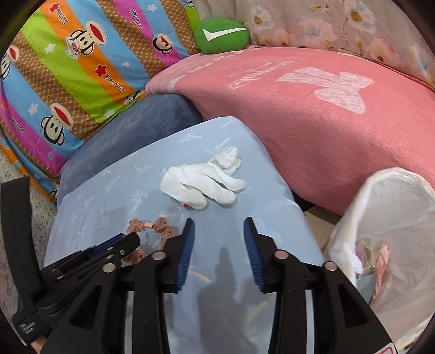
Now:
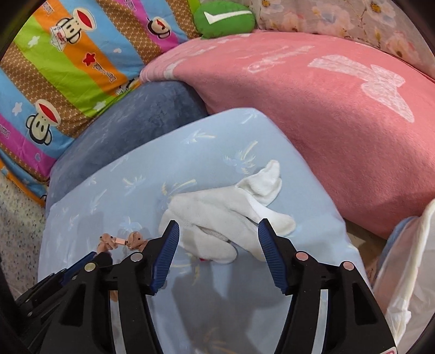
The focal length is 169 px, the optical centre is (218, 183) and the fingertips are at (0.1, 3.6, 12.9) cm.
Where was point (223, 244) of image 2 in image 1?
[199, 196]
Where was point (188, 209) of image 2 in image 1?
[177, 174]
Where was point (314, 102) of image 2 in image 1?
[276, 108]
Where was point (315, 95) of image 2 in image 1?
[276, 103]
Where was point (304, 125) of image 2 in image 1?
[272, 127]
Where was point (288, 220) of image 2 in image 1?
[241, 182]
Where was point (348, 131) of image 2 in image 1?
[303, 128]
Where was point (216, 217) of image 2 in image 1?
[195, 179]
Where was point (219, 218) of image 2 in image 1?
[197, 179]
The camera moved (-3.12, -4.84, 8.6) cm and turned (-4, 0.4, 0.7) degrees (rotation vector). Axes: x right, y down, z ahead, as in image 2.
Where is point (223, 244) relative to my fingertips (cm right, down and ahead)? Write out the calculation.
Same point in image 1: (199, 196)
Lens distortion: small
Without the rotation = (199, 196) rotated by (4, -0.4, -0.7) degrees = (198, 184)
Shift in y = 184 - 244 = -60 px
Pixels from centre = 184 - 183 = 1 px
Depth = (focal length · move down - pixels from centre · move ahead) / shift = (169 · (-4.84) - 1 · 8.6) / (-60) = (-817.96 - 8.6) / (-60) = -826.56 / (-60) = 13.8 cm
Right of the camera ≈ 0.4 cm
Down from the camera ≈ 5.2 cm
From the fingertips = (right, down, depth) - fingertips = (0.4, 5.2, 13.8) - (0.1, 3.6, 12.9) = (0.3, 1.6, 0.9) cm
Between the fingers? maybe
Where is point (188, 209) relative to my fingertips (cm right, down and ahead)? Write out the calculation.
Same point in image 1: (177, 174)
Lens distortion: small
Without the rotation = (177, 174) rotated by (4, -0.4, -0.7) degrees = (175, 163)
Shift in y = 163 - 209 = -46 px
Pixels from centre = 163 - 183 = -20 px
Depth = (focal length · move down - pixels from centre · move ahead) / shift = (169 · (-4.84) - (-20) · 8.6) / (-46) = (-817.96 - (-172)) / (-46) = -645.96 / (-46) = 14.0 cm
Right of the camera = (x - centre x) · depth / focal length = (188 - 218) · 14.0 / 169 = -2.5 cm
Down from the camera = (y - centre y) · depth / focal length = (209 - 183) · 14.0 / 169 = 2.2 cm
From the fingertips = (right, down, depth) - fingertips = (-2.5, 2.2, 14.0) - (0.1, 3.6, 12.9) = (-2.6, -1.4, 1.1) cm
Between the fingers? maybe
